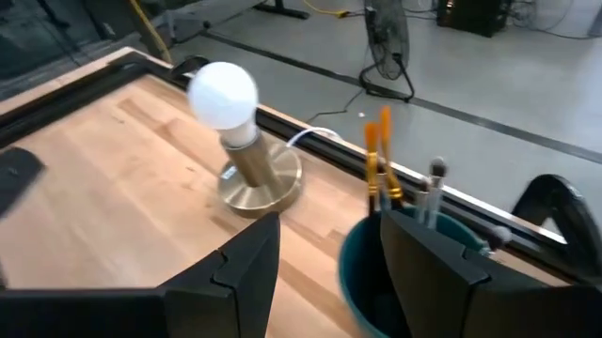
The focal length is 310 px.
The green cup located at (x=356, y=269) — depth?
The scene depth at the green cup located at (x=356, y=269) is 18.5 centimetres.

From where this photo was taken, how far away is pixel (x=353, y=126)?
The camera is separated from pixel (x=353, y=126) by 170.4 centimetres.

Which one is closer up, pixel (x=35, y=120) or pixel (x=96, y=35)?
Of pixel (x=35, y=120) and pixel (x=96, y=35), nearest the camera position is pixel (x=35, y=120).

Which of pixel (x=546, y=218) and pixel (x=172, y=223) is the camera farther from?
Of pixel (x=546, y=218) and pixel (x=172, y=223), the one farther from the camera is pixel (x=172, y=223).

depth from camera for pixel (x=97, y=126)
Measured from the camera, pixel (x=97, y=126) is 49.6 centimetres away.

